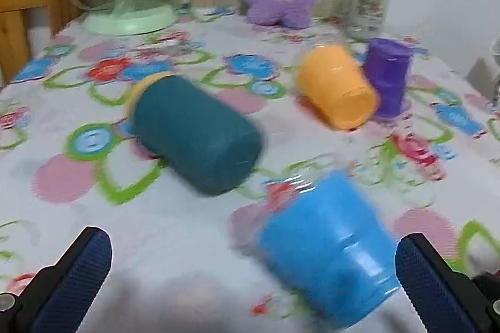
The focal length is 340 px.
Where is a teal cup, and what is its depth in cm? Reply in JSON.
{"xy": [194, 141], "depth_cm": 23.5}
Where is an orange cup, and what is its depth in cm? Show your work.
Position in the image: (338, 90)
Edges: (310, 50), (358, 128)
Apparent size = √((358 - 310)² + (128 - 50)²) = 92 px
Actual size ≈ 9.4 cm
Distance = focal length × actual size / apparent size = 340 × 9.4 / 92 = 34.7 cm
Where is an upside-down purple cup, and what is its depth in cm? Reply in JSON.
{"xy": [387, 76], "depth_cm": 34.3}
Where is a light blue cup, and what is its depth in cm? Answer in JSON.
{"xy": [328, 253], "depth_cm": 15.8}
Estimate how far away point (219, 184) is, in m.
0.242
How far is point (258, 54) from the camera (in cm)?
48.6
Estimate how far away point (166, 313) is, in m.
0.170
